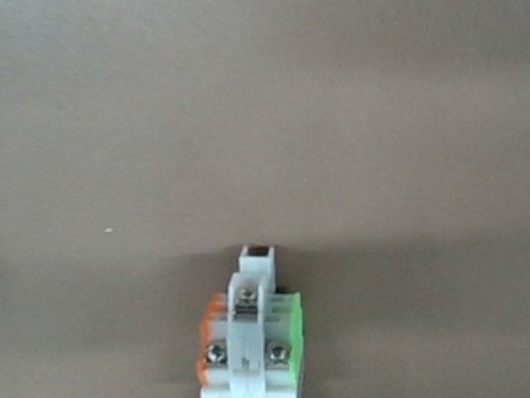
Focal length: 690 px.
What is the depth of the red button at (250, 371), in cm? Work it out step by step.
Physical size ~ 3.1 cm
Edges: (198, 371), (301, 371)
Apparent size = 301 - 198 = 103 px
Depth = focal length * physical size / apparent size = 690 * 3.1 / 103 = 20.8 cm
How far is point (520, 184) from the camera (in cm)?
23.0
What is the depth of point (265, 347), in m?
0.211
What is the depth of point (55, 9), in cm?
21.1
